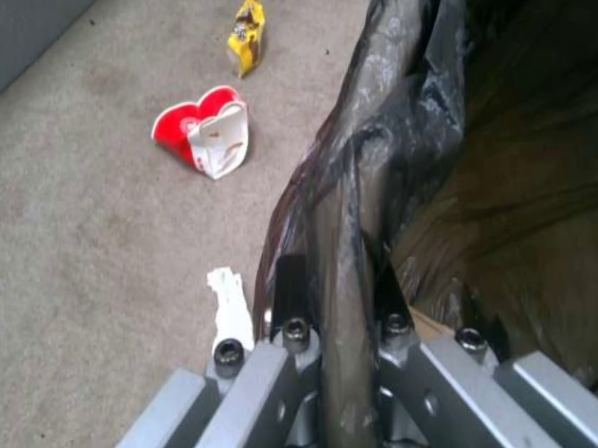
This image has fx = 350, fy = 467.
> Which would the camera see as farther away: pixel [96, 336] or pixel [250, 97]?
pixel [250, 97]
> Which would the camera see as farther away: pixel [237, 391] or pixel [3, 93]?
pixel [3, 93]
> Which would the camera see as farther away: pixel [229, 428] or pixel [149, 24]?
pixel [149, 24]
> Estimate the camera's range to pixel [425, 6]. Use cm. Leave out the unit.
12.6
